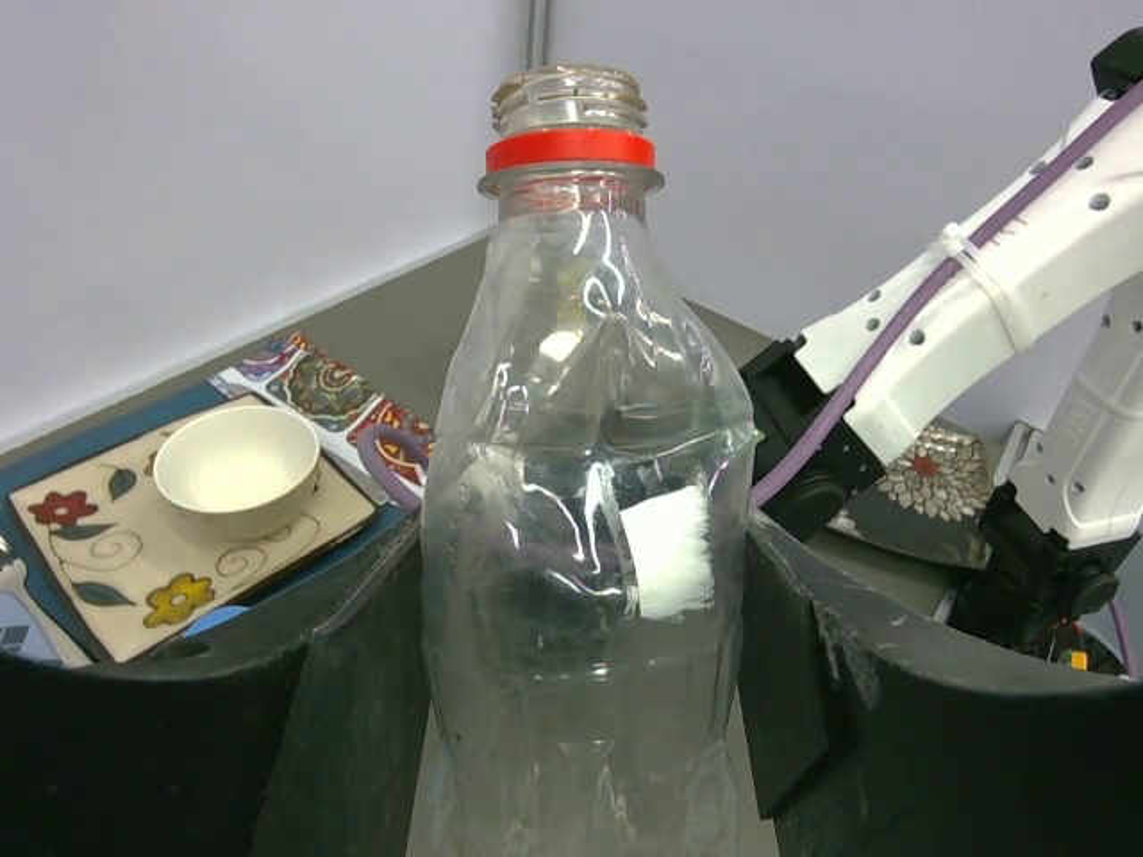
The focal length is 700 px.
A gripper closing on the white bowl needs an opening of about 4.6 inches.
